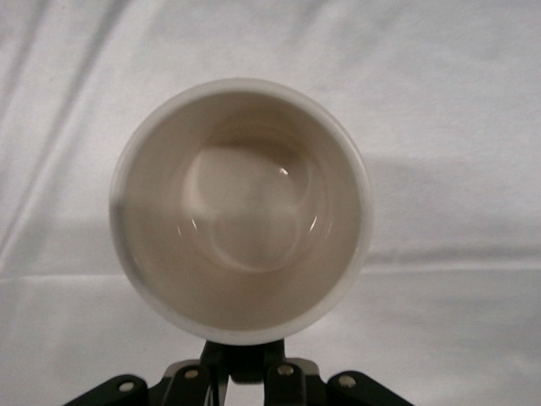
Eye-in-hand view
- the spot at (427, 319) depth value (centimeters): 28.4
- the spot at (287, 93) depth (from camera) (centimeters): 23.0
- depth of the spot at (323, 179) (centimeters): 19.0
